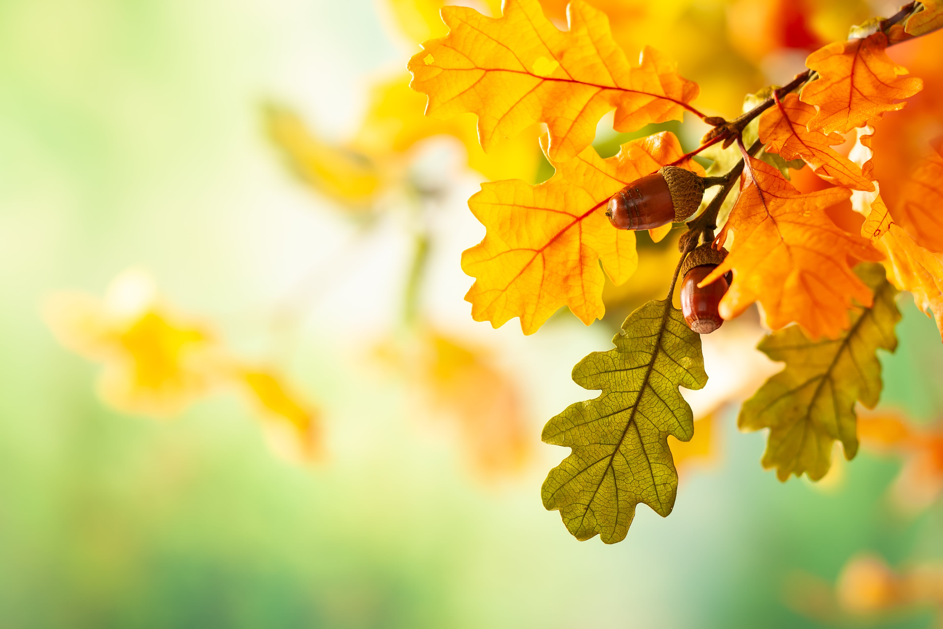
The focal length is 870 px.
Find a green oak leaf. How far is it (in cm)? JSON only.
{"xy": [626, 425], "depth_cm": 24.9}
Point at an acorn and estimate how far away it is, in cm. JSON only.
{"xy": [656, 199], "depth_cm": 22.3}
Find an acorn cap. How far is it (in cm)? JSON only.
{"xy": [683, 190], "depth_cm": 22.8}
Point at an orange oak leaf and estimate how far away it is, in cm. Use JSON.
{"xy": [558, 237], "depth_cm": 24.1}
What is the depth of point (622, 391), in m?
0.249
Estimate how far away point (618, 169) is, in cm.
24.1
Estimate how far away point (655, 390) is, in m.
0.249
